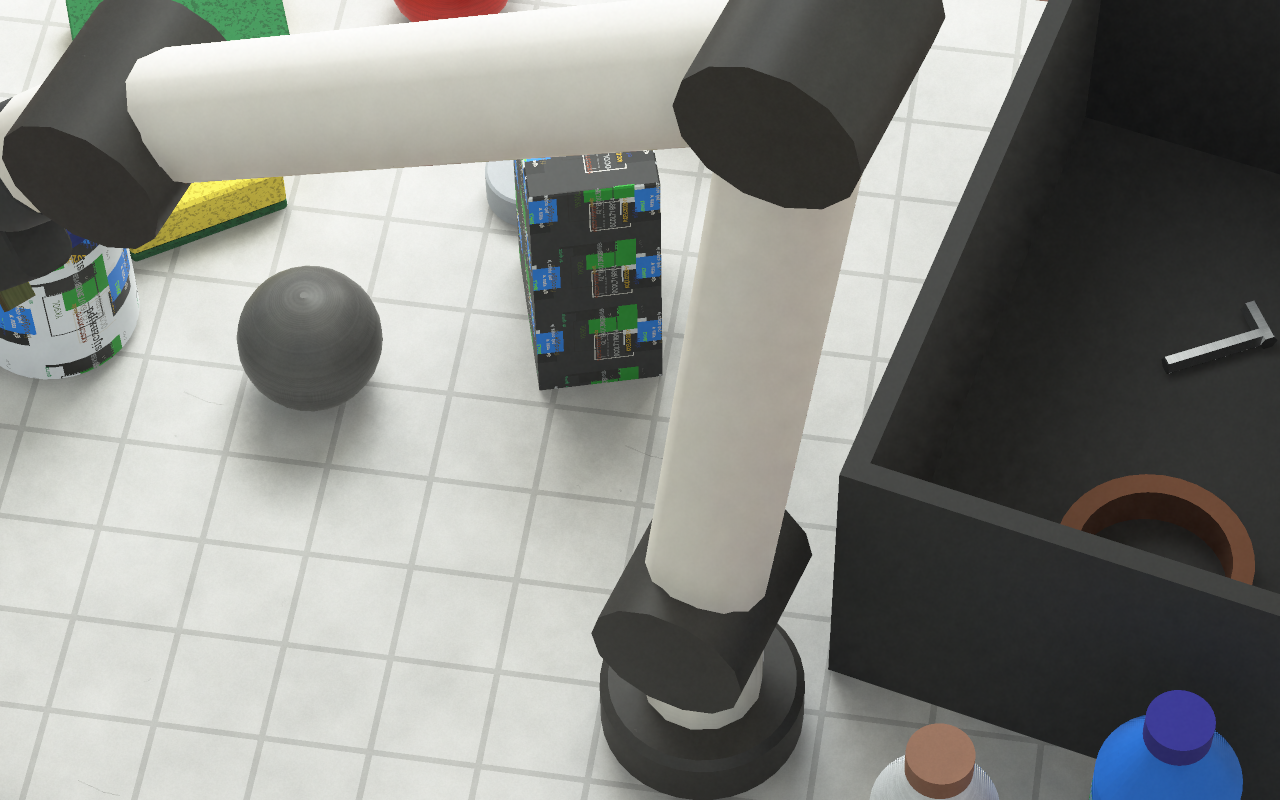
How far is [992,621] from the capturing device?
1729mm

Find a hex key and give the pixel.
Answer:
(1226,345)

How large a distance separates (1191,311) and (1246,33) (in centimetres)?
14.5

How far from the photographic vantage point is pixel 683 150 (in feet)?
6.575

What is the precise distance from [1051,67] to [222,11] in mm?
468

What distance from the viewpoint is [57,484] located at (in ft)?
6.191

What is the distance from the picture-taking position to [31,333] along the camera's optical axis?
1884 mm

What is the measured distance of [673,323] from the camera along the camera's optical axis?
1.939m

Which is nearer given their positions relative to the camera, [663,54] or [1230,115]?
[663,54]

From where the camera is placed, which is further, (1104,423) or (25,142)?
(1104,423)

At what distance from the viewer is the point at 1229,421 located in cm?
189.7

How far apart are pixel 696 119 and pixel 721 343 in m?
0.153

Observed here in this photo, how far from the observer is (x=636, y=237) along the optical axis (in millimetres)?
1821

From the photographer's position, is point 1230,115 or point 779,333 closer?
point 779,333

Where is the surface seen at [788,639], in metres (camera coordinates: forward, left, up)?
(1.792, -0.071, -0.114)

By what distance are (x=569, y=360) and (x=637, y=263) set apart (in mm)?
83

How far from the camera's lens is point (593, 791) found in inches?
70.23

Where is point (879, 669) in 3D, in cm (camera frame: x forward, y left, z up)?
(180.2, -11.5, -12.9)
